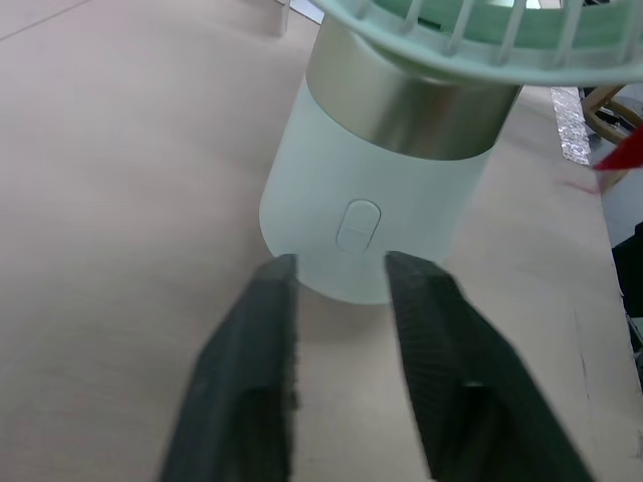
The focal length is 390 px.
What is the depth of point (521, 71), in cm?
7.3
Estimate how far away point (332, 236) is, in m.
0.129
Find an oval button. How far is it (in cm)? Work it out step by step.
Pixel: (359, 224)
Edge pixels: (342, 220), (373, 232)
Apparent size = √((373 - 342)² + (232 - 220)²) = 33 px
Actual size ≈ 1.1 cm
Distance = focal length × actual size / apparent size = 390 × 1.1 / 33 = 13.0 cm
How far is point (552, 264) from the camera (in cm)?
22.0
